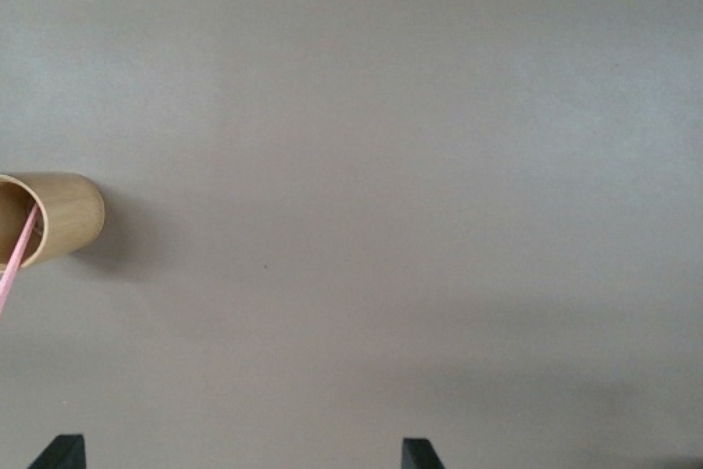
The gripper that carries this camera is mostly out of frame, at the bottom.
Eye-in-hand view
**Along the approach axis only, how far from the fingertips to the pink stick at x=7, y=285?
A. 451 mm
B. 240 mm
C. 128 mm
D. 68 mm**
B. 240 mm

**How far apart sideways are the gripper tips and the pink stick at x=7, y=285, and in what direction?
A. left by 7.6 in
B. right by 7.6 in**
A. left by 7.6 in

